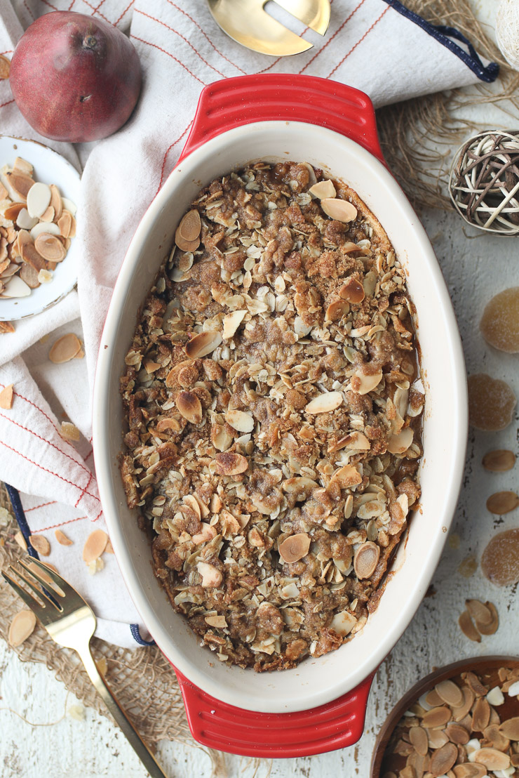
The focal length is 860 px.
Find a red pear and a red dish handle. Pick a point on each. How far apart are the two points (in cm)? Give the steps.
Red pear: pixel (76, 76), depth ≈ 42.7 cm
Red dish handle: pixel (282, 107), depth ≈ 41.1 cm
Offset across the image ≈ 10.4 cm
Depth offset = 42.7 - 41.1 = 1.6 cm
Distance = sqrt(offset across the image^2 + depth offset^2) = sqrt(10.4^2 + 1.6^2) = 10.5 cm
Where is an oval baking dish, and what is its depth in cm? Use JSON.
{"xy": [442, 373], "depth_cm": 41.3}
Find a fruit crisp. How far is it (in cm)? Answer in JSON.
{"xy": [275, 415], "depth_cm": 42.2}
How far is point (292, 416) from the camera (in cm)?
41.8
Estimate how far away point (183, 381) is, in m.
0.421
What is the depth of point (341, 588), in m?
0.427
